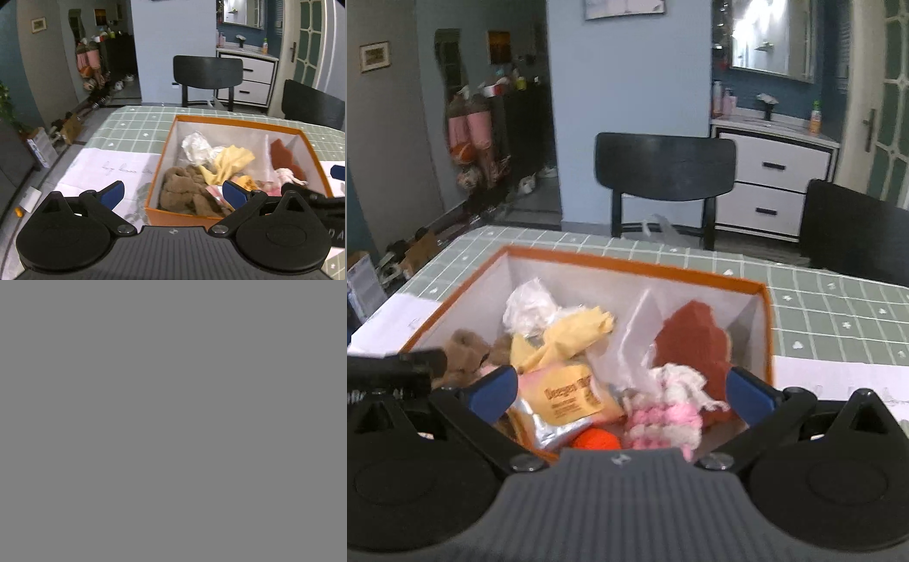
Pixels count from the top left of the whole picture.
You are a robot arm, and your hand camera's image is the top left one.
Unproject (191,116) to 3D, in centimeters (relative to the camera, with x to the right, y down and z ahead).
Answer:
(3.7, -5.5, 32.5)

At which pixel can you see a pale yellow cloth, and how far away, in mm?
(230, 161), 270 mm

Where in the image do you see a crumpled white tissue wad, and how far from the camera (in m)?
[196, 146], 0.303 m

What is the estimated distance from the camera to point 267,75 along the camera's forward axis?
159.4 centimetres

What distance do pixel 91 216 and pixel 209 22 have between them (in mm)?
1841

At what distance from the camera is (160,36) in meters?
1.496

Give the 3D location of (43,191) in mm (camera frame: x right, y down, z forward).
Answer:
(-1268, 471, 1132)

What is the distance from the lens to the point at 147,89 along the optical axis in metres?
1.981

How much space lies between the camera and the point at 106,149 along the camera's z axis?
0.429 meters

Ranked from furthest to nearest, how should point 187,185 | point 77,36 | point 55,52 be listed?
point 77,36 → point 55,52 → point 187,185

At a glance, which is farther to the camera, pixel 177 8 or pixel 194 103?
pixel 177 8

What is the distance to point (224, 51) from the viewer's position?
5.059ft

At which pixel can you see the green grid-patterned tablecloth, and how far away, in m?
(138,131), 0.485 m

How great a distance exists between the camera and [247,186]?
0.244 meters

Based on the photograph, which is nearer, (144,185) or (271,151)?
(271,151)

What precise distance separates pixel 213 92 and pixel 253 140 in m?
1.681

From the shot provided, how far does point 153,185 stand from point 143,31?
1.860m

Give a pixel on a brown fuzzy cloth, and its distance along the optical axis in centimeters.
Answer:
[183,190], 22.4 centimeters

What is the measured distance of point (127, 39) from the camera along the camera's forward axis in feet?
9.224

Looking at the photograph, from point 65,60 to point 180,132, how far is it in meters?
2.496

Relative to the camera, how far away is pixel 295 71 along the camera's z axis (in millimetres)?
1241
